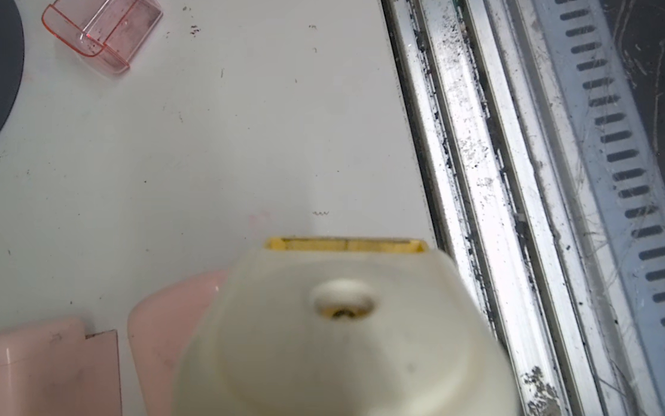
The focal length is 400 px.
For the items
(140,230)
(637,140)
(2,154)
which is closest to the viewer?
(637,140)

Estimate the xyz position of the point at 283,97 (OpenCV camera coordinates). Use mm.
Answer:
(-33, -72, 270)

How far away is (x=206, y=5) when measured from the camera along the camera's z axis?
11.20 inches

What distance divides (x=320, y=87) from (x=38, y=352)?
0.685 ft

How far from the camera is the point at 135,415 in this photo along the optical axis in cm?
26.9

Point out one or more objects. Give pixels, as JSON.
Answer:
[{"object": "cream-yellow pencil sharpener", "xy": [346, 386]}]

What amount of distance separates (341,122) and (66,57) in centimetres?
21.6

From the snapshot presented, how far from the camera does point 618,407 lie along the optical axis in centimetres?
22.5

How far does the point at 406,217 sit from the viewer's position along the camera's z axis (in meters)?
0.253

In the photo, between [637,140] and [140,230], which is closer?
[637,140]

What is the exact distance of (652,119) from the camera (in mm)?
232

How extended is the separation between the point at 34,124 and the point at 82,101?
4.0 cm

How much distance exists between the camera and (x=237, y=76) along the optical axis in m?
0.276

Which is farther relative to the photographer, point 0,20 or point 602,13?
point 0,20

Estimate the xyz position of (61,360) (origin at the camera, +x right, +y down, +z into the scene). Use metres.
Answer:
(-0.144, 0.074, 0.226)

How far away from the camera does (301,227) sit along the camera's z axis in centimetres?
26.1

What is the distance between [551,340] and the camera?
236mm

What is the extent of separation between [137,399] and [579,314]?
272 millimetres
